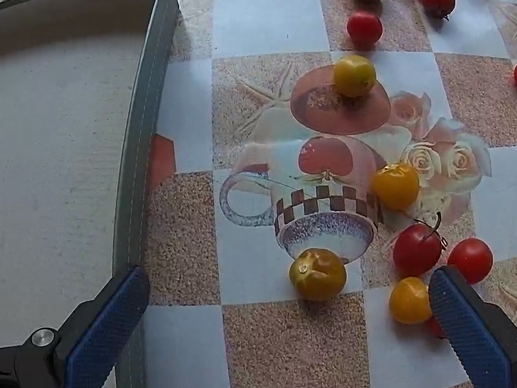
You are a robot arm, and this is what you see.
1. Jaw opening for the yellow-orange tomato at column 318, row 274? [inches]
~0.9 in
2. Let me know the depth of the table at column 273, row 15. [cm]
~18.6 cm
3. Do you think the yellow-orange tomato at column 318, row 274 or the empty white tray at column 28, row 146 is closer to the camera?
the yellow-orange tomato
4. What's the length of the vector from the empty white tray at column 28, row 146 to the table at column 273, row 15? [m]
~0.167 m
